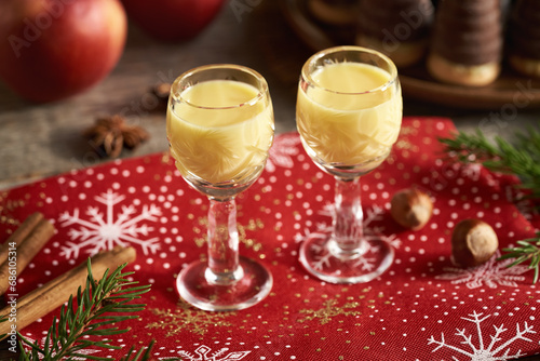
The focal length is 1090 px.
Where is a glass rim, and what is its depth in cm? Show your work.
Pixel: (218, 66)
Endpoints: (171, 87), (267, 84)
Span in the image = sqrt((267 - 171)**2 + (87 - 84)**2) = 96 px
Actual span ~ 3.4 cm
Distance = focal length * actual span / span in the image = 1090 * 3.4 / 96 = 38.6 cm
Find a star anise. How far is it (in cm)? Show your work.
Pixel: (115, 135)
Endpoints: (84, 135), (149, 135)
Span in the image = 149 - 84 = 65 px
Actual span ~ 3.1 cm
Distance = focal length * actual span / span in the image = 1090 * 3.1 / 65 = 52.0 cm
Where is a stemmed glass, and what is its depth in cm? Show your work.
Pixel: (220, 174)
Endpoints: (220, 64), (223, 310)
Span in the image = sqrt((223 - 220)**2 + (310 - 64)**2) = 246 px
Actual span ~ 8.9 cm
Distance = focal length * actual span / span in the image = 1090 * 8.9 / 246 = 39.4 cm
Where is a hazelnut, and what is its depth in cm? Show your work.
Pixel: (473, 242)
Endpoints: (457, 264), (487, 224)
Span in the image = sqrt((487 - 457)**2 + (264 - 224)**2) = 50 px
Actual span ~ 1.9 cm
Distance = focal length * actual span / span in the image = 1090 * 1.9 / 50 = 41.4 cm
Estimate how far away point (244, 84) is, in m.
0.40
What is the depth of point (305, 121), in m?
0.40
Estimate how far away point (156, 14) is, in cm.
57.9
